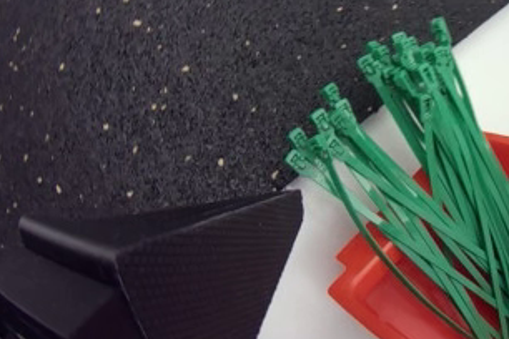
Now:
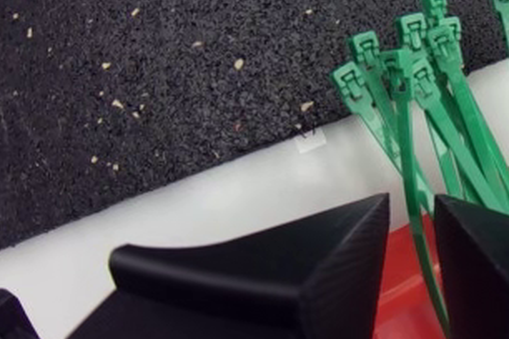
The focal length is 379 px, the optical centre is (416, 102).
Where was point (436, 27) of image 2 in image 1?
[334, 111]
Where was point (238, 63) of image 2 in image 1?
[220, 162]
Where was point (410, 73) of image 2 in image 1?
[326, 147]
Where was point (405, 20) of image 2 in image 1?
[314, 115]
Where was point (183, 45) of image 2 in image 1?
[179, 162]
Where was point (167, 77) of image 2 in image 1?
[176, 187]
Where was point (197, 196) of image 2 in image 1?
hidden
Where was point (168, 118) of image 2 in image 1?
hidden
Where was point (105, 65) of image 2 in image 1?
[129, 193]
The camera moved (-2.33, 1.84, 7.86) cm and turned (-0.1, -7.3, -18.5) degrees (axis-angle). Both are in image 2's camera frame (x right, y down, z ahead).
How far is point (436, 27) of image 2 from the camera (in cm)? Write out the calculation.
In image 1: (334, 111)
Lens distortion: small
With the camera's turn undone = (334, 111) rotated by (0.1, 7.3, 18.5) degrees = (384, 92)
Parallax in y = 92 - 27 = 65 px
Pixels from centre = 92 - 102 = -10 px
Depth = (focal length * move down - pixels from centre * move ahead) / parallax = (379 * 1.84 - (-10) * 7.86) / 65 = (697.36 - (-78.6)) / 65 = 775.96 / 65 = 11.9 cm
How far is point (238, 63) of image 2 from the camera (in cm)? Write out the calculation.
In image 1: (220, 162)
Lens distortion: too large to triangulate
Estimated depth: about 16.1 cm
